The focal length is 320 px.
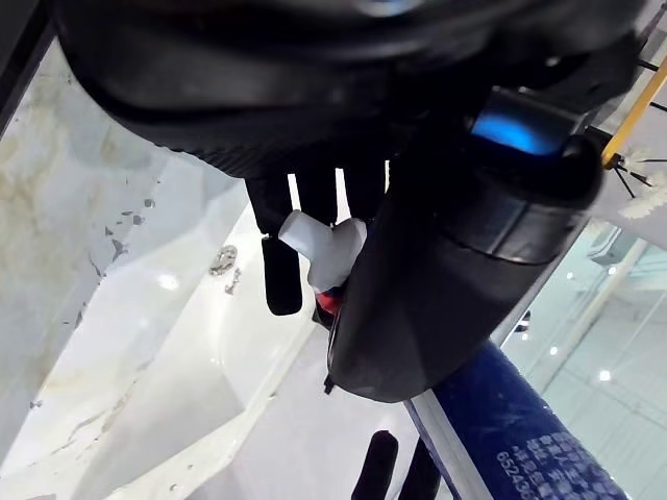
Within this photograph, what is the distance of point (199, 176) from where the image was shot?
204 millimetres

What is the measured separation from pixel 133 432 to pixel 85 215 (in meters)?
0.366

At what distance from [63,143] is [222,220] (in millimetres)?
101

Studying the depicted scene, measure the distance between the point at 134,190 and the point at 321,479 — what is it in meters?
0.643

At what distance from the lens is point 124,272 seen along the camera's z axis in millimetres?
202

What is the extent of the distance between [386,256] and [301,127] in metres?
0.029

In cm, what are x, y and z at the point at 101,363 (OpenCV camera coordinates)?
(-18.2, 7.4, 23.1)

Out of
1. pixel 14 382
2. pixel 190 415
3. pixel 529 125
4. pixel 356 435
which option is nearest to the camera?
pixel 529 125

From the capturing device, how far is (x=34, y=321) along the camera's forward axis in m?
0.179

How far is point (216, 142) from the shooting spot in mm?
65

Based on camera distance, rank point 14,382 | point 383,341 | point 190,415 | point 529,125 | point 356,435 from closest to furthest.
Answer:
point 529,125 < point 383,341 < point 14,382 < point 190,415 < point 356,435

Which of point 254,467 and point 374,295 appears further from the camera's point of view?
point 254,467

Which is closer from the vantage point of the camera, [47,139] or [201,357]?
[47,139]

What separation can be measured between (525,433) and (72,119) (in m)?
0.273

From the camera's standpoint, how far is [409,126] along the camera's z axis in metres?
0.061

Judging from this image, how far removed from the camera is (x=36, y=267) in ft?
0.600

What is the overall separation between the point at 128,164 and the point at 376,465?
0.708 ft

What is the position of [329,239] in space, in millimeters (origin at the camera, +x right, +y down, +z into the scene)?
(-7, -8, 112)

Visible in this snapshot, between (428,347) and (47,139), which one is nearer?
(428,347)

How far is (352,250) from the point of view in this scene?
10.9 centimetres

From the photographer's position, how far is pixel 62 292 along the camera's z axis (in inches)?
7.12

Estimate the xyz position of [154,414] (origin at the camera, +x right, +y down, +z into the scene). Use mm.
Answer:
(-276, 215, 448)

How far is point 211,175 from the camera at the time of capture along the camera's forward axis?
0.689 feet
